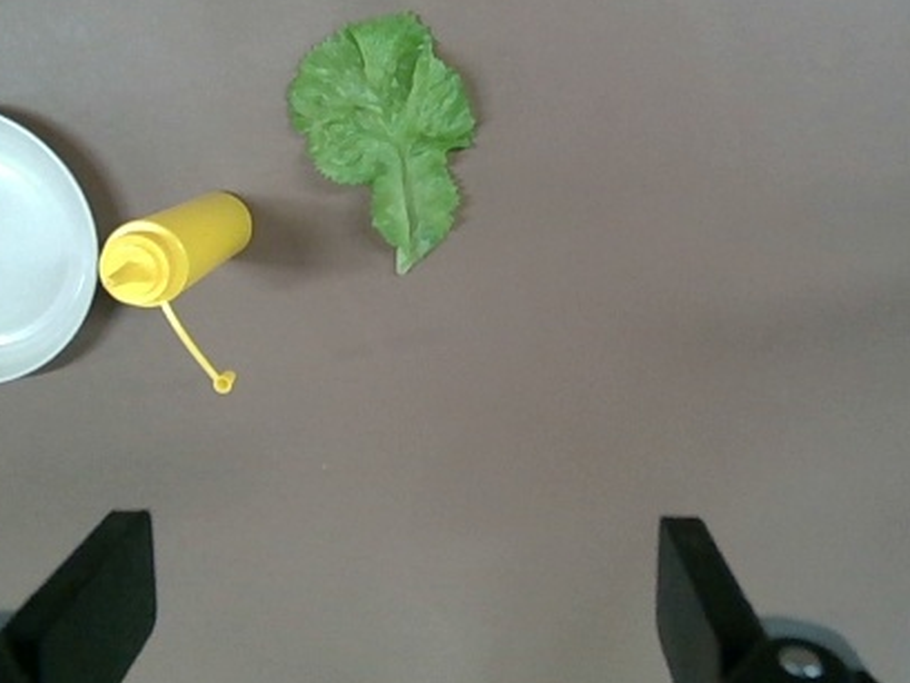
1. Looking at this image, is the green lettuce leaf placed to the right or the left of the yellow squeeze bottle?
right
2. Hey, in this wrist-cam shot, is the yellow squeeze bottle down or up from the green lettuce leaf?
down
